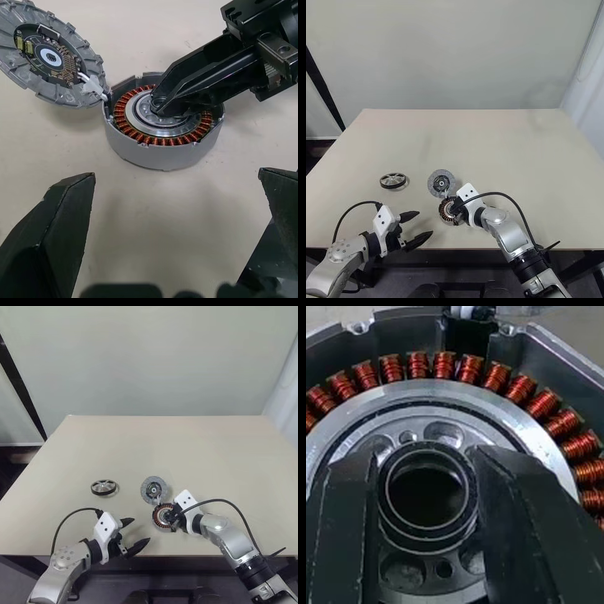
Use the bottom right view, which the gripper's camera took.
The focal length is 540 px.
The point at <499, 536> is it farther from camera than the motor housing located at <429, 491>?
no
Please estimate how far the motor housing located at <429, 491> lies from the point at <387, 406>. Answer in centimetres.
2.1 centimetres
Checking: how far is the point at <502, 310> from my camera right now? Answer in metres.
0.121 metres
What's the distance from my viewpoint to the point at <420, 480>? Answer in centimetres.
11.1 centimetres
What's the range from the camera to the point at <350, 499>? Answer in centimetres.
7.8 centimetres
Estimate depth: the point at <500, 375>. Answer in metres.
0.124 metres
